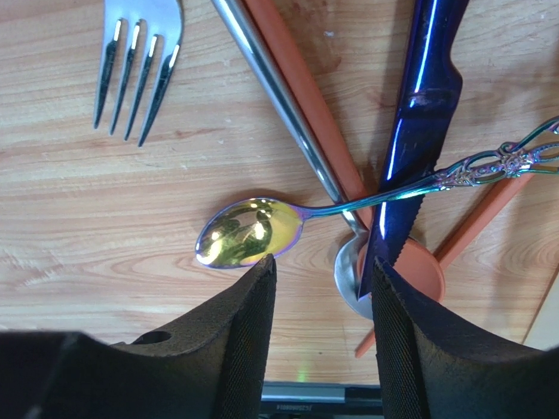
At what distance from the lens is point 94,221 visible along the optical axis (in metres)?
0.208

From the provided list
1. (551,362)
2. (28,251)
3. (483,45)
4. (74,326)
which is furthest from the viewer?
(74,326)

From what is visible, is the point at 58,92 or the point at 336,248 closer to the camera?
the point at 58,92

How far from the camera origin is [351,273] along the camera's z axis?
18.7 cm

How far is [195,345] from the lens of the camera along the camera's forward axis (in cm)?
6.6

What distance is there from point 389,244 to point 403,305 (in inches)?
2.86

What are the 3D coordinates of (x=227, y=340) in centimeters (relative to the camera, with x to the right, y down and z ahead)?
(-0.9, 2.4, 7.2)

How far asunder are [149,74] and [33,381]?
125 millimetres

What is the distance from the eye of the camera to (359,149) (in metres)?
0.145

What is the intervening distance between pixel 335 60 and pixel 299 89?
0.049ft

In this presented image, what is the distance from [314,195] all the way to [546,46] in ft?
0.320

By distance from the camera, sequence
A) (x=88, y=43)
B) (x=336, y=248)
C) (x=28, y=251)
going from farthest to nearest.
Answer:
(x=28, y=251) → (x=336, y=248) → (x=88, y=43)

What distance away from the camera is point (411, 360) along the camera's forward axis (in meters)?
0.070

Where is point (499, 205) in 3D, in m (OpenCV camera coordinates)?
(0.088, -0.002, 0.145)

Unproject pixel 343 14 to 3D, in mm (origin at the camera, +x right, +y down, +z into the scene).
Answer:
(19, -57, 112)

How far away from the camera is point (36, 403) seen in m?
0.032

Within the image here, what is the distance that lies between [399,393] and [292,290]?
145mm

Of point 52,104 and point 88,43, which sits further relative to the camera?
point 52,104

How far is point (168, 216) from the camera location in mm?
194

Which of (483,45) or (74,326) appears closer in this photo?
(483,45)

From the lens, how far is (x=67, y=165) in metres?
0.181

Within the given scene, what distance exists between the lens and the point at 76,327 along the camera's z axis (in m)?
0.312

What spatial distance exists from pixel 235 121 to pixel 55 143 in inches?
3.18
